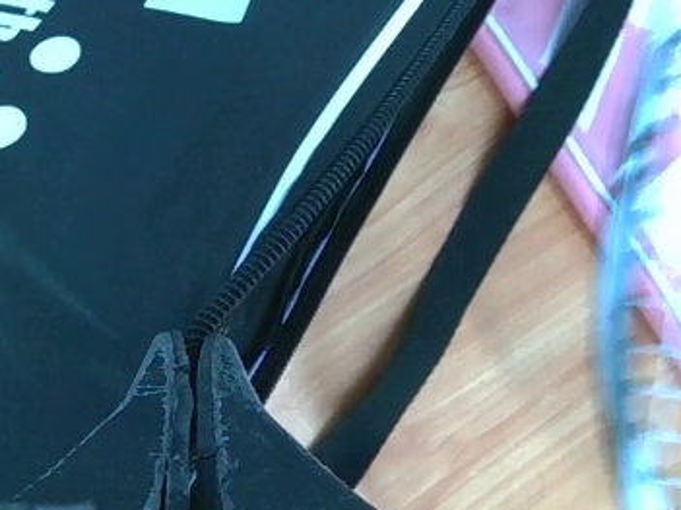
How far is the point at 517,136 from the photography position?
0.32 metres

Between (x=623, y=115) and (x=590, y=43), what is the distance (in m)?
0.03

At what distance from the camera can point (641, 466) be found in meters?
0.33

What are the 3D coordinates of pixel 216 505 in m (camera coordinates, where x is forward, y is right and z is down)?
(0.077, -0.012, 0.023)

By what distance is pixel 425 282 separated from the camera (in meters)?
0.31

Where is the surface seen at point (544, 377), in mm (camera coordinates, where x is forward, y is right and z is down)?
(324, 73, 45)

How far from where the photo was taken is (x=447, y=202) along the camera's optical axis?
316 mm

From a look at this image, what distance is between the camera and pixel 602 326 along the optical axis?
0.33 metres

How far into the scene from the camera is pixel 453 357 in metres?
0.31

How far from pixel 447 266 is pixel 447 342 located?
27mm

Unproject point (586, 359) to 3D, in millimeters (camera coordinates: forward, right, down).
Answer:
(331, 90, 39)

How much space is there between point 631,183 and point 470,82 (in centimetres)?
6.9

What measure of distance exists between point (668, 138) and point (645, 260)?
1.87 inches

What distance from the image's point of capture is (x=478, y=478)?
31.2 centimetres

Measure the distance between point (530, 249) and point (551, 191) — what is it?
0.079 feet

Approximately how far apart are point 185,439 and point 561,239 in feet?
0.84

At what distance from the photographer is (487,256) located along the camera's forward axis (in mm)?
319

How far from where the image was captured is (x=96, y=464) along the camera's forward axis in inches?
3.34
